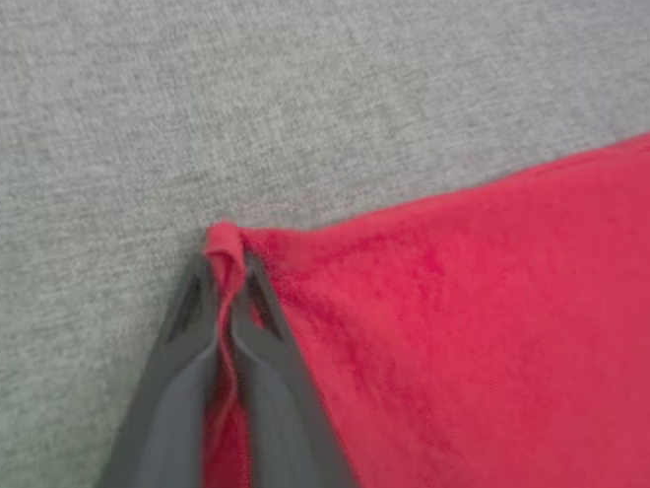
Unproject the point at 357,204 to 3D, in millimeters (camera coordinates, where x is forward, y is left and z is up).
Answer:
(106, -7, 8)

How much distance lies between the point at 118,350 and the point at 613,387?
103 millimetres

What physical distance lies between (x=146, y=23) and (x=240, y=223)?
0.170ft

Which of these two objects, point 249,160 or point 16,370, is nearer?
point 16,370

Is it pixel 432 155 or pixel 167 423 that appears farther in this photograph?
pixel 432 155

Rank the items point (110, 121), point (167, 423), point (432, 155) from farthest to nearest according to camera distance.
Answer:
point (432, 155)
point (110, 121)
point (167, 423)

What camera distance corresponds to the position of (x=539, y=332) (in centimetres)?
11.2

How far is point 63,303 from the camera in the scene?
0.080m

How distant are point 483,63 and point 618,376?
79 millimetres

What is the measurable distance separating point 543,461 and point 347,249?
0.056 metres

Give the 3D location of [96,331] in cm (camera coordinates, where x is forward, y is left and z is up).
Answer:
(8.0, 4.0, -1.6)

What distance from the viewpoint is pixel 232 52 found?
10.7cm

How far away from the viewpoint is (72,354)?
78mm

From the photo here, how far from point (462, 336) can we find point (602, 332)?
3.4 cm

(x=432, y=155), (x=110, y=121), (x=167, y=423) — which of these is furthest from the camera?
(x=432, y=155)

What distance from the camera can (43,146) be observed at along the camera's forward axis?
86mm

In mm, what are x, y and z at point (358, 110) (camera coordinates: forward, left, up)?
(113, -7, 30)

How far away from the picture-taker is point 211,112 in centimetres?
10.1

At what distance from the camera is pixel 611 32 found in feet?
0.495

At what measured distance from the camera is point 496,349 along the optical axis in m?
0.108

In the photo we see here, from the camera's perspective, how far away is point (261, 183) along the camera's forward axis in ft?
0.326

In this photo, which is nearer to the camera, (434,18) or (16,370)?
(16,370)
